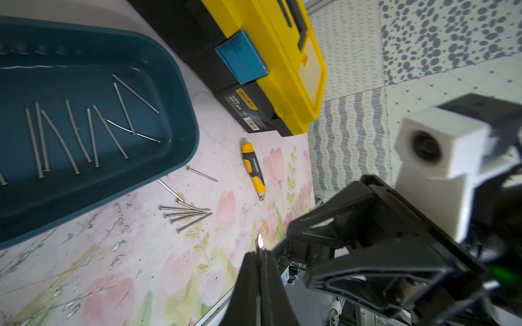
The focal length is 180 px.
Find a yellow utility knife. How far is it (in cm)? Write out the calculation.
Position in the image: (251, 161)
Edges: (243, 143), (264, 197)
Span in the image = √((264 - 243)² + (197 - 143)²) = 58 px
True span ≈ 15.4 cm
Depth = focal length · true span / span in the image = 180 · 15.4 / 58 = 47.8 cm
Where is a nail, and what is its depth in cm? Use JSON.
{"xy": [96, 110], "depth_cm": 23.7}
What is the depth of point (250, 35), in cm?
24.4
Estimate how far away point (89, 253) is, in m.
0.23
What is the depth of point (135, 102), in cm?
27.2
